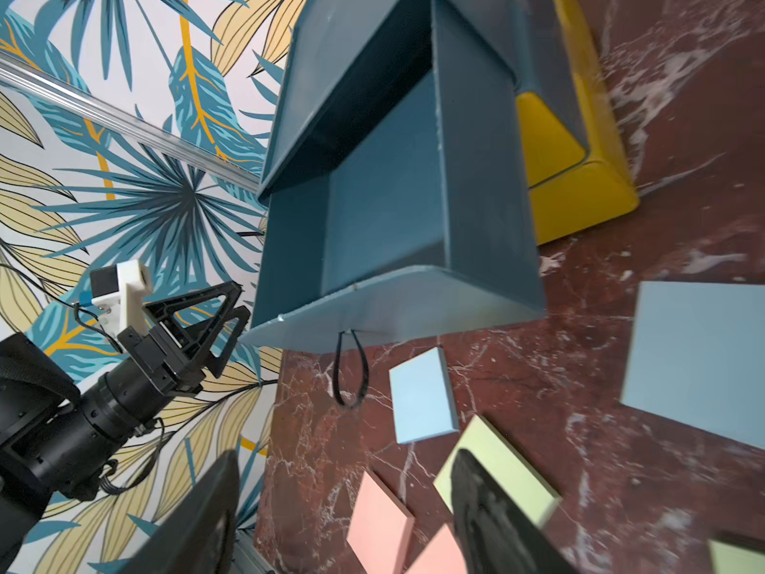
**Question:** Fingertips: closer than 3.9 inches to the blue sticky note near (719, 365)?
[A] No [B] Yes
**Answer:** A

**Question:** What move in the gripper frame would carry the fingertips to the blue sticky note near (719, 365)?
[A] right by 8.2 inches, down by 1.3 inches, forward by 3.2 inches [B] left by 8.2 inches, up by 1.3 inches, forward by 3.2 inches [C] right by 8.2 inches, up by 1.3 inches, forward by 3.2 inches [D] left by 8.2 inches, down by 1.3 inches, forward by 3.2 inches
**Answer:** A

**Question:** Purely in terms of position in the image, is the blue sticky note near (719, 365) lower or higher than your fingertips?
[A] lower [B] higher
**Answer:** B

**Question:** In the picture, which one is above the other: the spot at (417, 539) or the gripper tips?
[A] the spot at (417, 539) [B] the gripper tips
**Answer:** B

